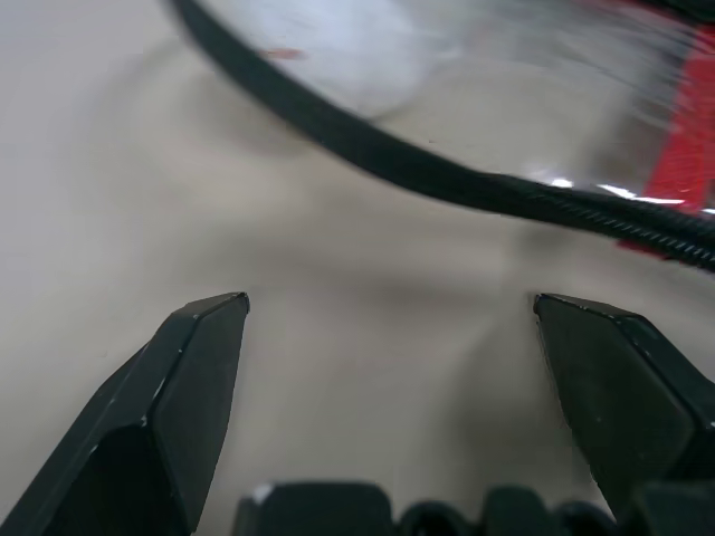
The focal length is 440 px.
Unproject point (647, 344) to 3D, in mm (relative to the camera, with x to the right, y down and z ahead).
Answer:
(45, 11, 69)

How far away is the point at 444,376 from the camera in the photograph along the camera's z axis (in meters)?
0.103

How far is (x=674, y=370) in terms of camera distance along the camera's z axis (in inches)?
2.53

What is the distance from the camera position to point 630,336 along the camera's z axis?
0.071m

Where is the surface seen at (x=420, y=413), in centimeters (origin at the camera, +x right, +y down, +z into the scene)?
(1.3, 3.1, 9.8)

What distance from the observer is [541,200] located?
3.07 inches

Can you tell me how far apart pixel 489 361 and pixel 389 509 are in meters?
0.056

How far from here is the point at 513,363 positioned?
0.339ft

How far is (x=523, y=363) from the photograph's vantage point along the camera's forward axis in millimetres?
103

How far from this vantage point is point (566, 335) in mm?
88

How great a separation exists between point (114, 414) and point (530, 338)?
0.088 meters

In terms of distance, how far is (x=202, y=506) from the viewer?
2.81 inches

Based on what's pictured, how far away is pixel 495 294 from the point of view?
0.113 meters

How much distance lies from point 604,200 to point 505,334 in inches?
1.58

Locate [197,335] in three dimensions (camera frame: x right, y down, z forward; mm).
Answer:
(-27, 10, 72)
